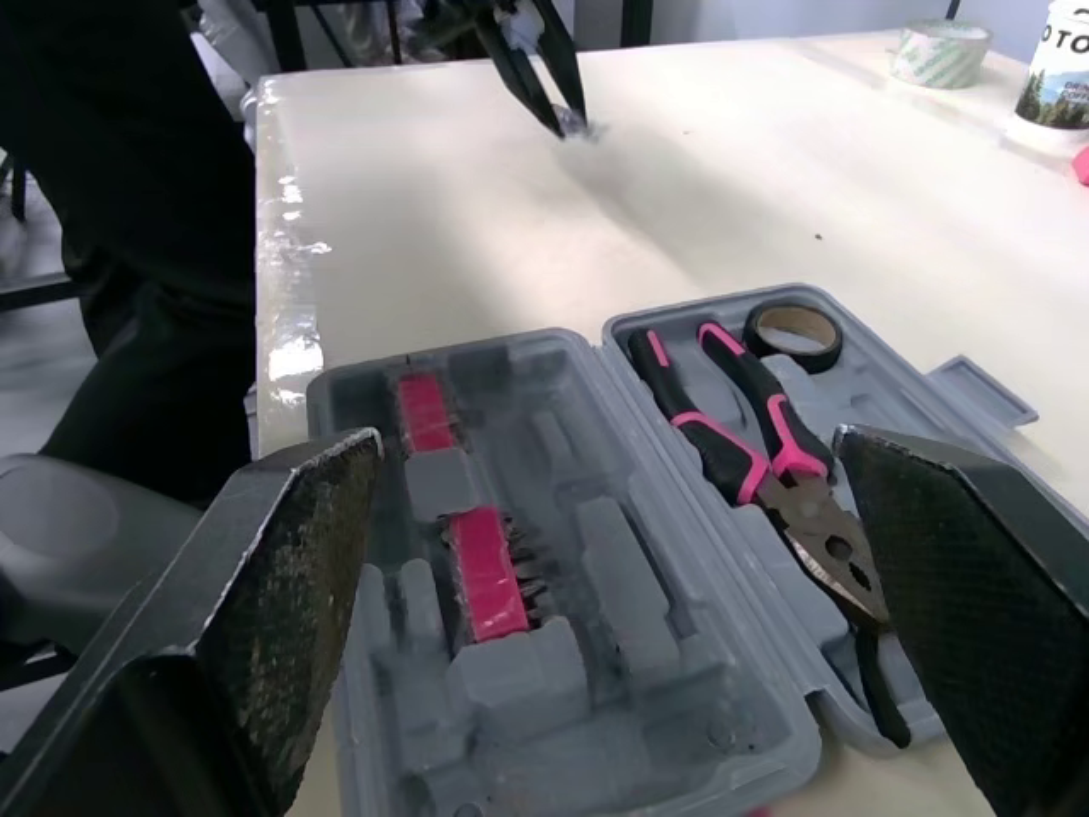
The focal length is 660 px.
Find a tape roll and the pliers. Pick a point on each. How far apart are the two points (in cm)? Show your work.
Tape roll: at (940, 55), depth ≈ 58.1 cm
Pliers: at (785, 480), depth ≈ 23.7 cm
Gap across the image ≈ 43.1 cm
Depth gap = 58.1 - 23.7 = 34.4 cm
Total distance = √(gap across the image² + depth gap²) = √(43.1² + 34.4²) = 55.1 cm
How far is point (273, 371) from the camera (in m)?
0.309
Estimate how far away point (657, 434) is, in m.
0.250
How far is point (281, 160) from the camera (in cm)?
48.8
